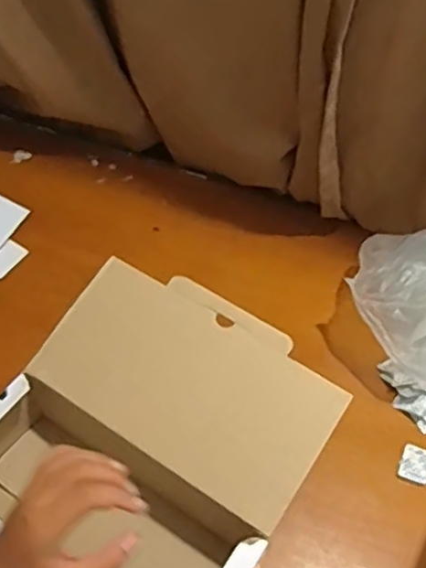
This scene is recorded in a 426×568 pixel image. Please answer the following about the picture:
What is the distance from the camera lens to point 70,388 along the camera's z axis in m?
0.625

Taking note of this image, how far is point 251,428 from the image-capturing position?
0.591 metres

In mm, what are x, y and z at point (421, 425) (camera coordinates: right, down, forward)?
(227, 154, 710)

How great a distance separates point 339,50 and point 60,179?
0.444m

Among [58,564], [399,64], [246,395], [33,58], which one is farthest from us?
[33,58]

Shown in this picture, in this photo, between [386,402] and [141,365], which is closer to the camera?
[141,365]

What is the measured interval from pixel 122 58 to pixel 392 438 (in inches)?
21.59

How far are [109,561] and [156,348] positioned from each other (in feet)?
0.799

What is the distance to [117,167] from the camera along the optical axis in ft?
3.086

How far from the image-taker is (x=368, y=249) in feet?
2.540

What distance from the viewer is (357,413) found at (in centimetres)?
70.3

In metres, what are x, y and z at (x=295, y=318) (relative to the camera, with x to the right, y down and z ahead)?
(0.100, 0.042, 0.793)

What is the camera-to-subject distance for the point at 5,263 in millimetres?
817

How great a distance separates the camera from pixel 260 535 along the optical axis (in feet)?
1.779

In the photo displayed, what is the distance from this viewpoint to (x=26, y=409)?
0.666 metres

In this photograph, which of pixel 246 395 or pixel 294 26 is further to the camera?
pixel 294 26

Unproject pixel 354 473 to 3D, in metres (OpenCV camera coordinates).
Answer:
(0.146, 0.195, 0.670)

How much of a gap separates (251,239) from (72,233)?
0.239 meters

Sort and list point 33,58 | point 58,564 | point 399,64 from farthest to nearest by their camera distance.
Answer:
point 33,58 → point 399,64 → point 58,564

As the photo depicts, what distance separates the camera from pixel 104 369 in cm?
63.2

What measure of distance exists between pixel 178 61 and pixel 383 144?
0.258m

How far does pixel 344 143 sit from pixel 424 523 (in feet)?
1.384

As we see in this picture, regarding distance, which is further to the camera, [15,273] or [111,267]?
[15,273]
